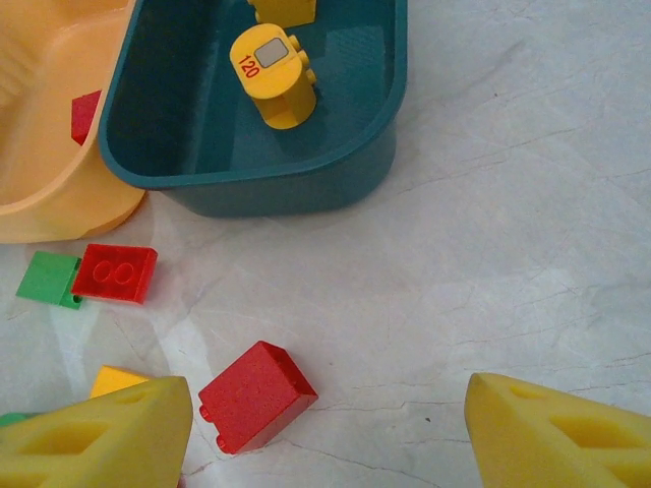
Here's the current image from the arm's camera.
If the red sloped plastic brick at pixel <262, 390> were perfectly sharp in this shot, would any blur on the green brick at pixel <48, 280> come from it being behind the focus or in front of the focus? behind the focus
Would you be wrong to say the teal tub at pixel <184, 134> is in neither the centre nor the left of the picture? yes
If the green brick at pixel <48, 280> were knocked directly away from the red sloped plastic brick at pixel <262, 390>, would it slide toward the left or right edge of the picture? left
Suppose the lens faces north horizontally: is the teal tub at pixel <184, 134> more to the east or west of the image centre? west
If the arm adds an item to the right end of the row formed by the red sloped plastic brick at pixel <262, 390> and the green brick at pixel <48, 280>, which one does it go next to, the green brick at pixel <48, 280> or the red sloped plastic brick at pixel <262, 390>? the red sloped plastic brick
